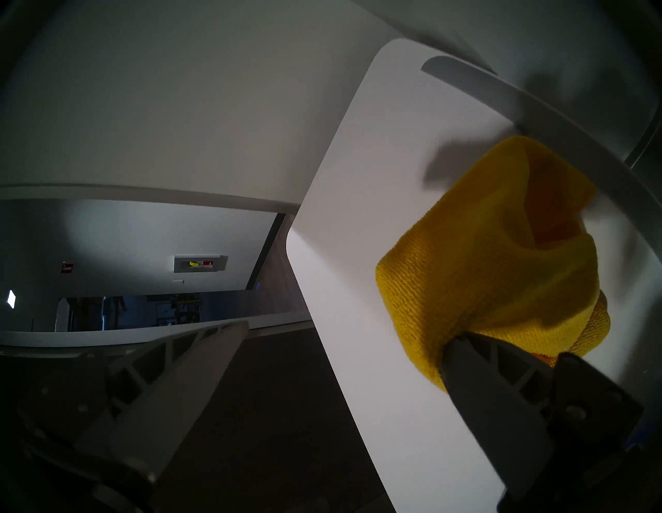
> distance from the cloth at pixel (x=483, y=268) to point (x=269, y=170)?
Approx. 0.532 m
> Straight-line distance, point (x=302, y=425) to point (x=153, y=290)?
Approx. 2.926 m
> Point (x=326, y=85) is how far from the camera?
Approx. 0.441 m
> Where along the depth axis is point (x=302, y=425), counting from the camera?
Approx. 1.114 m
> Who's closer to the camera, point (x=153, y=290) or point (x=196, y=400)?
Point (x=196, y=400)
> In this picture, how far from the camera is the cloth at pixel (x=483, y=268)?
Approx. 0.091 m
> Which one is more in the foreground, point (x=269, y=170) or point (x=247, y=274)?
Point (x=269, y=170)
